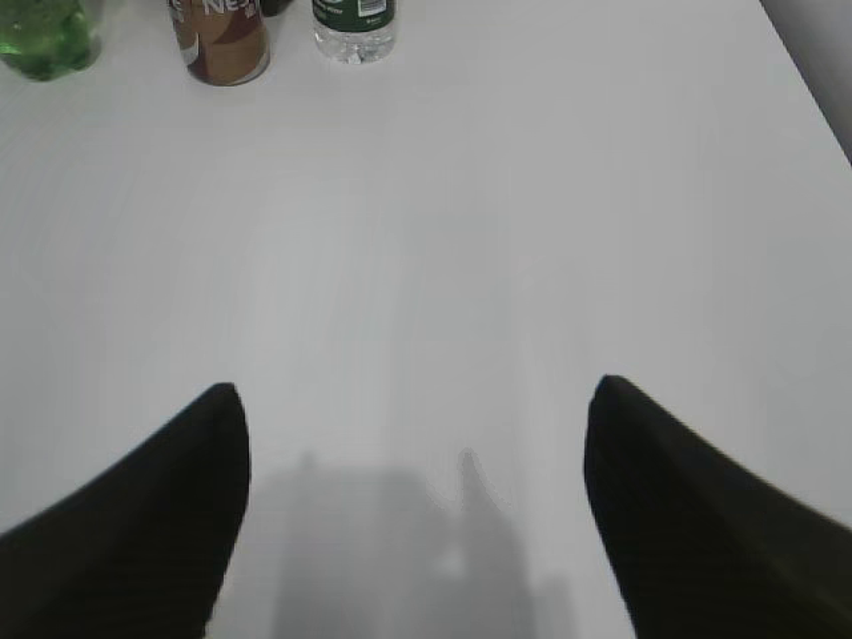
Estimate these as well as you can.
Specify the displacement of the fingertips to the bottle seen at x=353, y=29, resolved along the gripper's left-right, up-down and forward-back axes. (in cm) Left: 3.2 centimetres, up: 5.7 centimetres, forward: 28.3 centimetres.
